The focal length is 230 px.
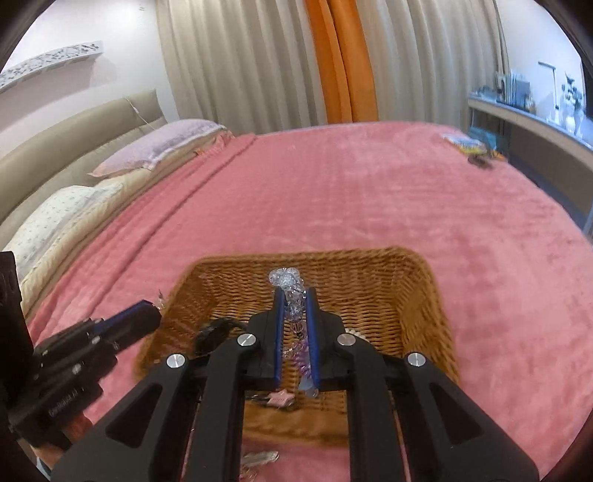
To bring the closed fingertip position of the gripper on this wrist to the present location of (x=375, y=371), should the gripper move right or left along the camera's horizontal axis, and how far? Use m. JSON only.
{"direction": "right", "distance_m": 0.024}

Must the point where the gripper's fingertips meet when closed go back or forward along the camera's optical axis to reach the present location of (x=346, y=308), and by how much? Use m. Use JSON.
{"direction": "forward", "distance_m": 0.118}

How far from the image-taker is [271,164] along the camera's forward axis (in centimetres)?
74.9

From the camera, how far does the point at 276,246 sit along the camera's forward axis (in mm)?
374

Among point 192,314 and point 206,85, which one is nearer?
point 192,314

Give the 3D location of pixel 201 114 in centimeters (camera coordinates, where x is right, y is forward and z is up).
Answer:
(-88.1, 178.6, 119.7)

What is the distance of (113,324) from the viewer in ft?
0.328

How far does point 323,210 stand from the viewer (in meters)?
0.437

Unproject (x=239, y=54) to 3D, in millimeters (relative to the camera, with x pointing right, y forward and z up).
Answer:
(-463, 1386, 1545)

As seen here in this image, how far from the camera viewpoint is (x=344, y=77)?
1.403m

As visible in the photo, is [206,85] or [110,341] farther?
[206,85]

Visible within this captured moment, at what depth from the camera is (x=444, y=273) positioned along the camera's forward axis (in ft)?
0.850

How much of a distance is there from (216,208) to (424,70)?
188.8cm

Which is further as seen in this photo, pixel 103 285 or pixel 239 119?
pixel 239 119

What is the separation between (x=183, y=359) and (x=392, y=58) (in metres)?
2.024

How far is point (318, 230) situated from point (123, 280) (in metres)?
0.420

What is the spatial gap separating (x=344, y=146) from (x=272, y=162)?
26.9cm

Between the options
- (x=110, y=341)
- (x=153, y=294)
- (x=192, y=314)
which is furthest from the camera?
(x=153, y=294)

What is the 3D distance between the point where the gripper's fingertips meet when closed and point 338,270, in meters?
0.126

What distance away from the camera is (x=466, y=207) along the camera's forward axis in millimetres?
361

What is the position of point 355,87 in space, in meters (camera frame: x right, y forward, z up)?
(0.469, 1.447, 1.198)

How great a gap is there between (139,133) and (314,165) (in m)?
1.332

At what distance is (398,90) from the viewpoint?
138.9cm

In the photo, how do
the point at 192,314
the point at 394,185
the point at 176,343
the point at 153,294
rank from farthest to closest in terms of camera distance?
the point at 394,185 → the point at 153,294 → the point at 192,314 → the point at 176,343

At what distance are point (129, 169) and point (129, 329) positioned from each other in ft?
2.953

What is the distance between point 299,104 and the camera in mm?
1602

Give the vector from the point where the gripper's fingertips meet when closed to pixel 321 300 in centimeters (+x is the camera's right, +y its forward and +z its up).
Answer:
(2.9, 13.0, -3.3)
